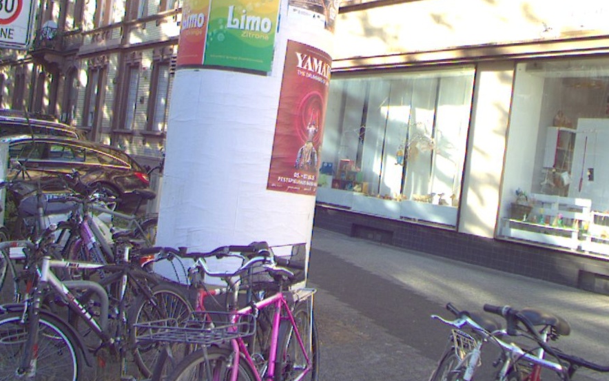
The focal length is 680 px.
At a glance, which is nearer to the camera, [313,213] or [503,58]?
[313,213]

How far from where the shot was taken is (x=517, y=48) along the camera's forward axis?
10331 mm

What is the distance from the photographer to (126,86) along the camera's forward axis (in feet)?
77.8

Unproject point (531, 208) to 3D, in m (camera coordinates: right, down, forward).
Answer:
(3.49, 0.27, 10.56)

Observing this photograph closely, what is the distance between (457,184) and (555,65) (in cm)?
249

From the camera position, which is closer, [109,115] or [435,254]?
[435,254]

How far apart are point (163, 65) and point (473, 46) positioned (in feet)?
41.8

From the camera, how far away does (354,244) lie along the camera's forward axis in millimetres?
12260

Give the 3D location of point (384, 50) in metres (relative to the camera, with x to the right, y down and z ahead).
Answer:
(1.52, -2.58, 13.05)

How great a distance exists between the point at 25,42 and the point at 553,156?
8.40 m

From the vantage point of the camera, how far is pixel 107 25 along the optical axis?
25387 mm

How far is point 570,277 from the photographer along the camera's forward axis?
966 cm

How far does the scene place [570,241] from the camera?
978 centimetres

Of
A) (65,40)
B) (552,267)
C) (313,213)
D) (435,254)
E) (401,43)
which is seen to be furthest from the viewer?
(65,40)

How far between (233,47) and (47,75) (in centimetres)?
2797

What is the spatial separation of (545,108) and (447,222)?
2.40 m

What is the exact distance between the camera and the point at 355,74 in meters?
13.7

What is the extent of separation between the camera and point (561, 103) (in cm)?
1140

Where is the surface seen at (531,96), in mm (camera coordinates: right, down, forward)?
(3623, -1458, 10911)

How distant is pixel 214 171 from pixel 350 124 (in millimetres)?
9168

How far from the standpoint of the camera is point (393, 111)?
13.5 meters

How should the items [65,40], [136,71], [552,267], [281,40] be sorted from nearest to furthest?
[281,40] < [552,267] < [136,71] < [65,40]

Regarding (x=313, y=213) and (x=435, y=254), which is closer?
(x=313, y=213)
